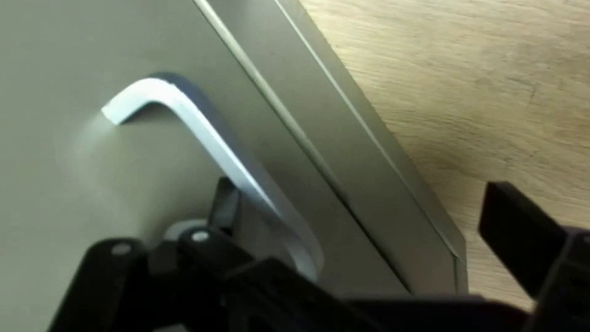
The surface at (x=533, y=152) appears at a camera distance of 13.5 inches.
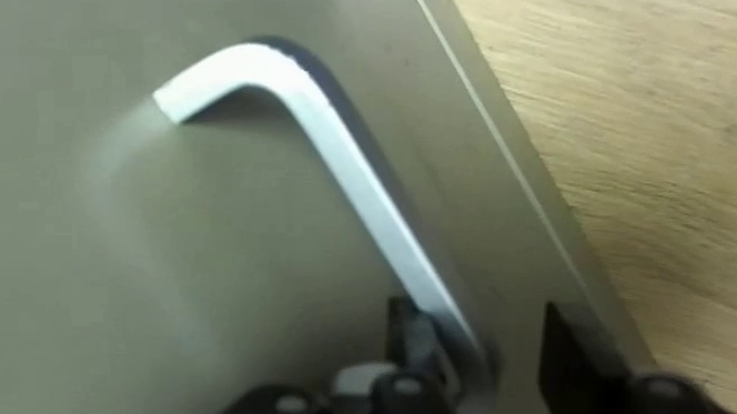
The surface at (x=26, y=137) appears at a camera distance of 5.2 inches.
